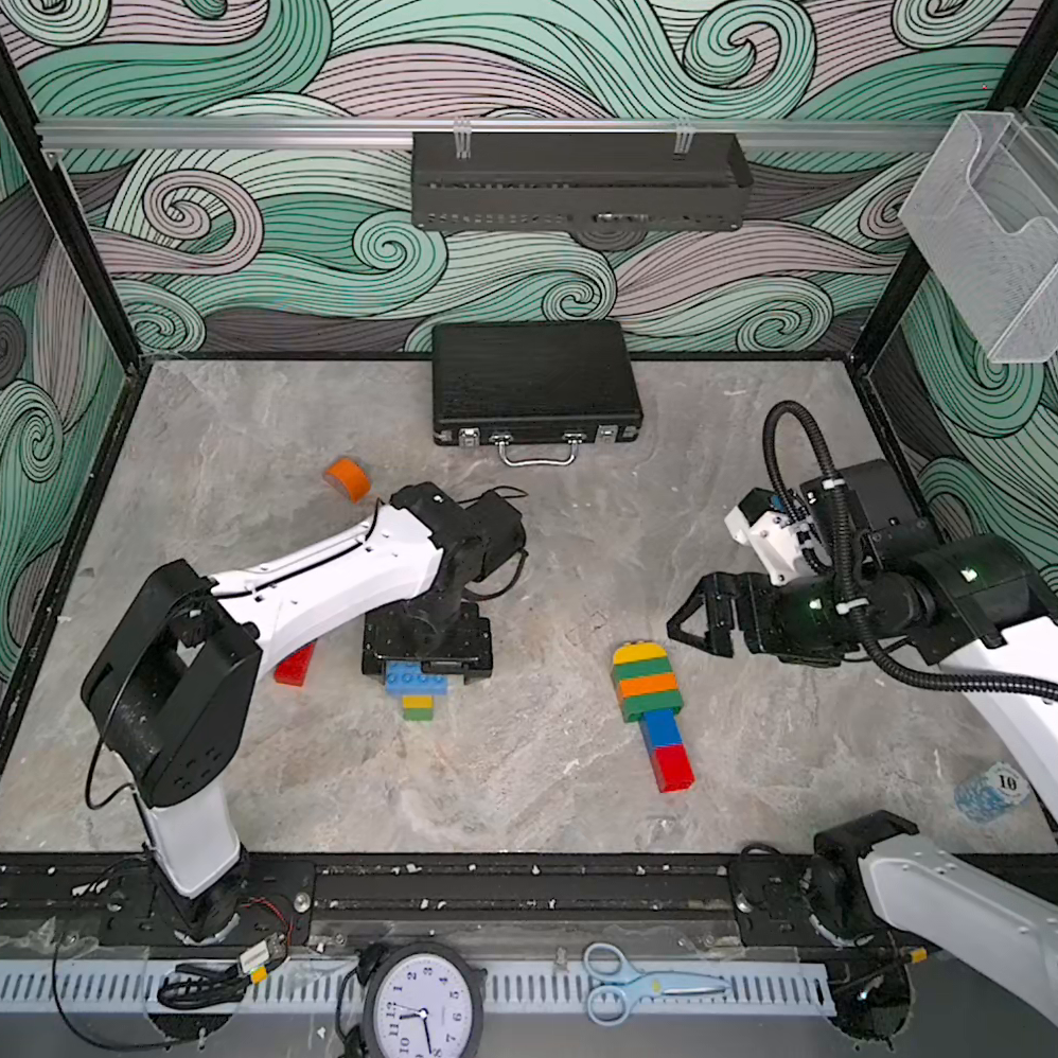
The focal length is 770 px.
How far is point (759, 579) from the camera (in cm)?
63.6
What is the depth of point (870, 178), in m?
1.043
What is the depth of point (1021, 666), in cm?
45.1
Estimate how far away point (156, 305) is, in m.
1.212
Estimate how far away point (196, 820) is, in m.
0.565
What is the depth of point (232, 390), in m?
1.201
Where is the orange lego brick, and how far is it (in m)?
(630, 687), 0.873 m
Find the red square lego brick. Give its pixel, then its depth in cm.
(673, 771), 81.3 cm
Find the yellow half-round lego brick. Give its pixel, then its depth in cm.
(632, 650), 88.8 cm
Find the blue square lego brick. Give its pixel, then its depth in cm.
(662, 730), 84.2 cm
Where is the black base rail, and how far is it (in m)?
(667, 899), 0.764 m
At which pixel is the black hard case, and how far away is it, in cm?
(535, 388), 122.7 cm
